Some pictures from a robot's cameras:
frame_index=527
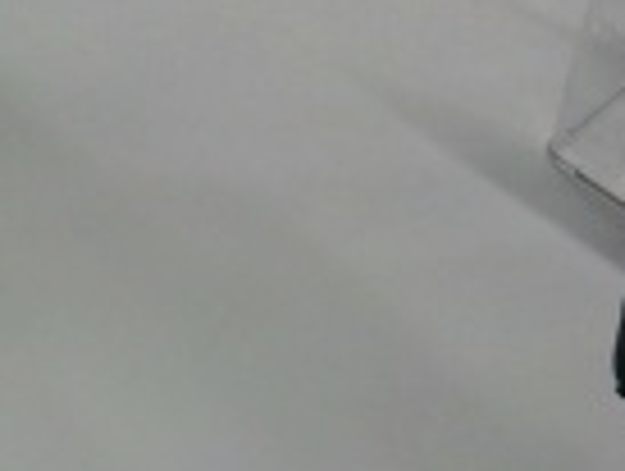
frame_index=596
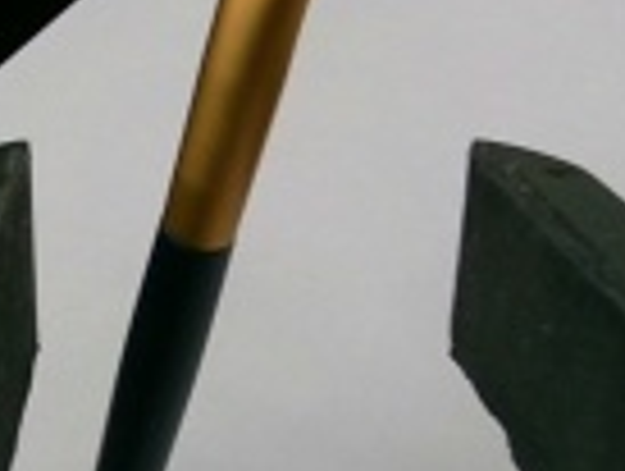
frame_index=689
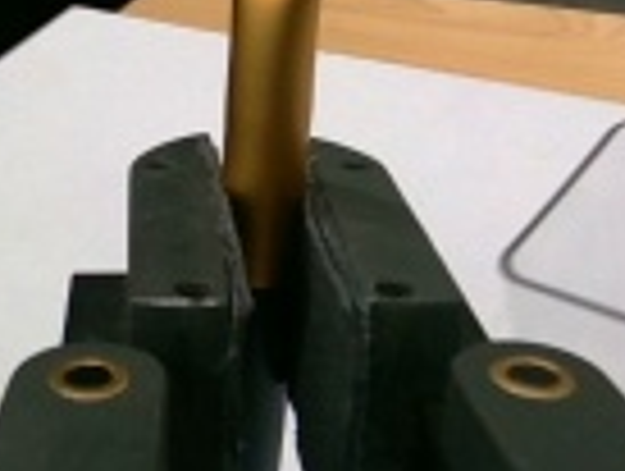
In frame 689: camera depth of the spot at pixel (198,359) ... 8 cm
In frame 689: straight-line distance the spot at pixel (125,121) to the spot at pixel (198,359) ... 42 cm
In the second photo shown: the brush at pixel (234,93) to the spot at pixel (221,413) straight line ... 20 cm
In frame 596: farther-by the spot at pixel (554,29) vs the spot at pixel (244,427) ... 7 cm
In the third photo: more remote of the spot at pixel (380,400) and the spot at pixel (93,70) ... the spot at pixel (93,70)
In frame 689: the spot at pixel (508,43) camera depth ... 50 cm
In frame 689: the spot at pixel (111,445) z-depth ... 6 cm
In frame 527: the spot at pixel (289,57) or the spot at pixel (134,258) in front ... the spot at pixel (134,258)
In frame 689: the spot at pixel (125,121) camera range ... 48 cm
